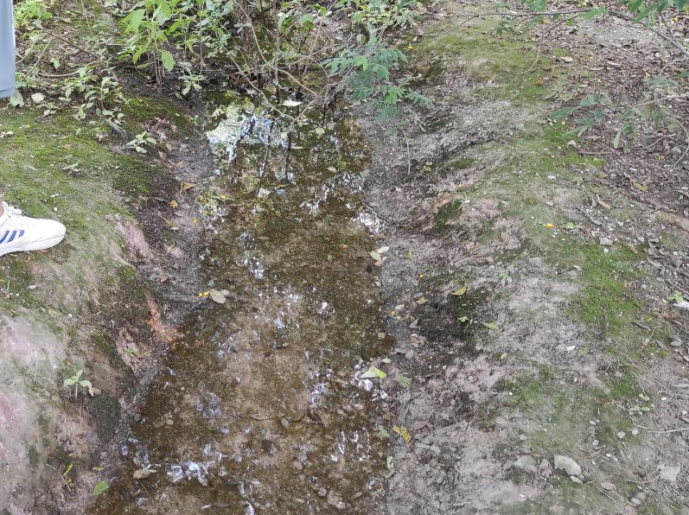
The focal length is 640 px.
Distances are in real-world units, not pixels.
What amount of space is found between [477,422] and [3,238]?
2.06 m

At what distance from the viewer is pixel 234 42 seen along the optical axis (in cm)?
488

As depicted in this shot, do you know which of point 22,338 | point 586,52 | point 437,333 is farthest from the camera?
point 586,52

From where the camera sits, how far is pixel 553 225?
3294 mm

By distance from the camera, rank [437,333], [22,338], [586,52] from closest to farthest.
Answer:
[22,338] → [437,333] → [586,52]

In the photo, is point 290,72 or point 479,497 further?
point 290,72

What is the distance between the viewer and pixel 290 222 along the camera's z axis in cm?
371

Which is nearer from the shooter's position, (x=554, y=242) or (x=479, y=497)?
(x=479, y=497)

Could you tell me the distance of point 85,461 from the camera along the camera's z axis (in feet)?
7.69

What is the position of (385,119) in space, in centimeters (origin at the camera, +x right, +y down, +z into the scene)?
(24, -85, 395)

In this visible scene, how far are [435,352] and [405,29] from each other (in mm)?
2990

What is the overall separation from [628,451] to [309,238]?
1862 millimetres

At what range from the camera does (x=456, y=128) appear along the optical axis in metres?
4.10

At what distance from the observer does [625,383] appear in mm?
2669

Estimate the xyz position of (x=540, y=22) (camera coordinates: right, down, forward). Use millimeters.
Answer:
(992, -1213, 3419)

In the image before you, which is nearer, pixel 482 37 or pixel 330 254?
pixel 330 254

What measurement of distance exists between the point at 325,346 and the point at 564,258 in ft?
3.89

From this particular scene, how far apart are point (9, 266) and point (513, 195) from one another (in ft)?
8.16

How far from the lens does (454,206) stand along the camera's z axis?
11.8 ft

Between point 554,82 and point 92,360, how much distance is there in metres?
3.30

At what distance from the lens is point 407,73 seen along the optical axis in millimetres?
4636

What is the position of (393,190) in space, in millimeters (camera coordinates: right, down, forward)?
(289, -412, 3973)

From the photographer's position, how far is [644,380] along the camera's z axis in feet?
8.84
